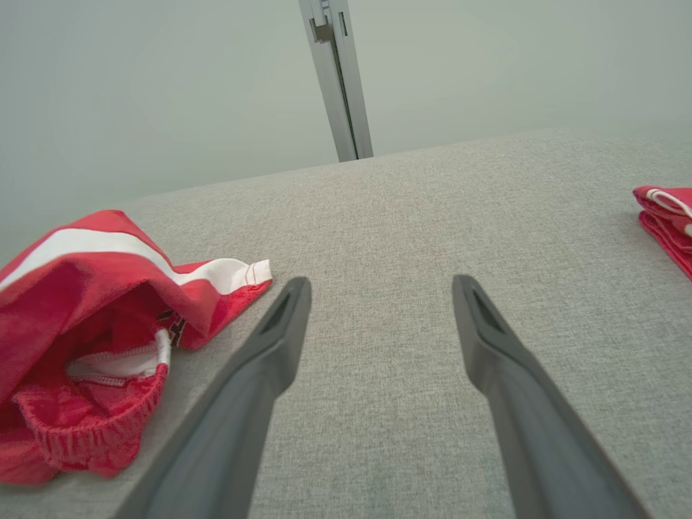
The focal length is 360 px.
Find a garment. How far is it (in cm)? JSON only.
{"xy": [50, 324], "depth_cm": 16.0}
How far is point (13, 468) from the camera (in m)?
0.159
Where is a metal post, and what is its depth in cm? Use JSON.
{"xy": [336, 80], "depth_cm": 64.8}
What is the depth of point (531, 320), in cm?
19.6
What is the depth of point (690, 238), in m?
0.206
